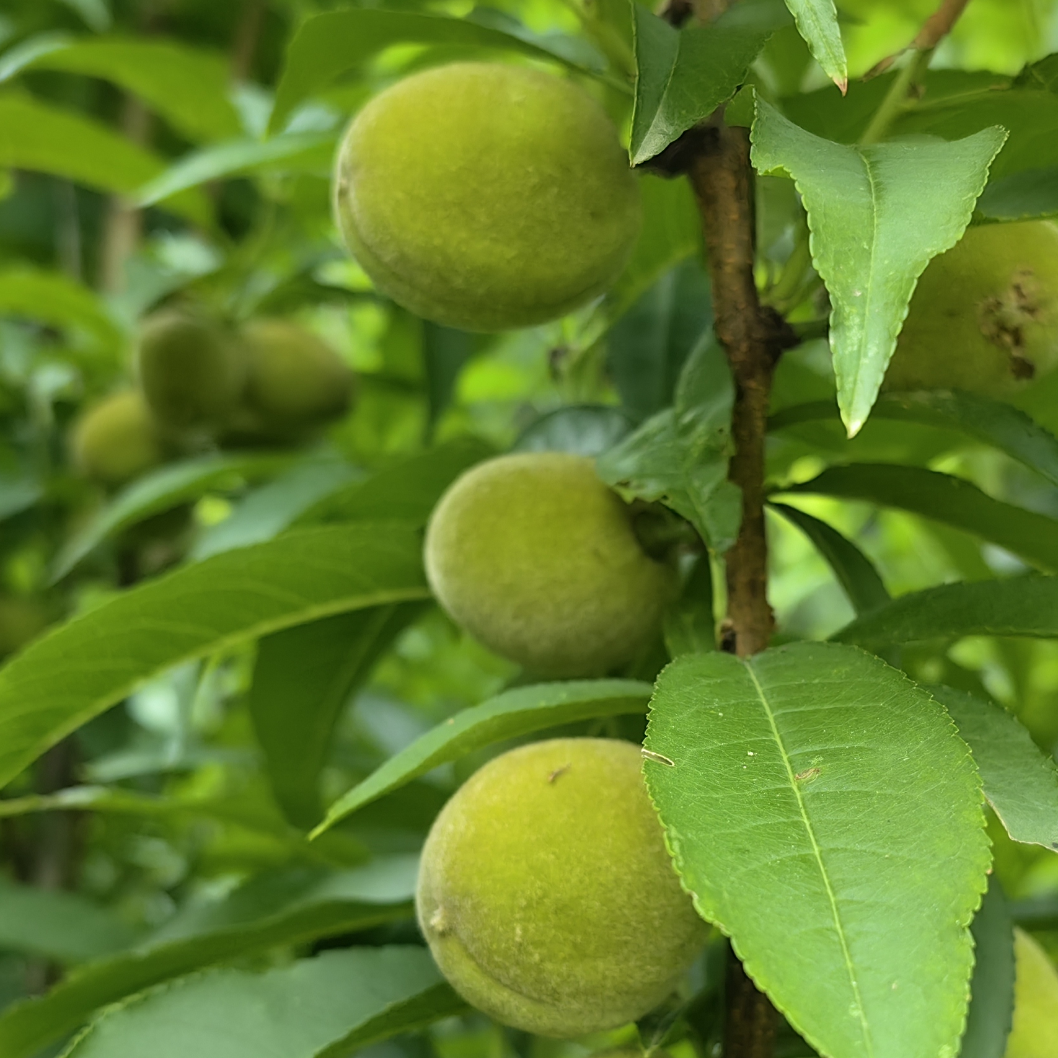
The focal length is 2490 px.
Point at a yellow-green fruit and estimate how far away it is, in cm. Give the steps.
Location: (486, 196)
Edge pixels: (339, 167), (637, 224)
Span in the image = sqrt((637 - 339)^2 + (224 - 167)^2) = 303 px
True span: about 4.2 cm
Distance = focal length * true span / span in the image = 2490 * 4.2 / 303 = 34.5 cm
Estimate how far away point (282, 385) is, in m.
0.58
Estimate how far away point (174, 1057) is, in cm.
34.5
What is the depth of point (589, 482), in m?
0.35
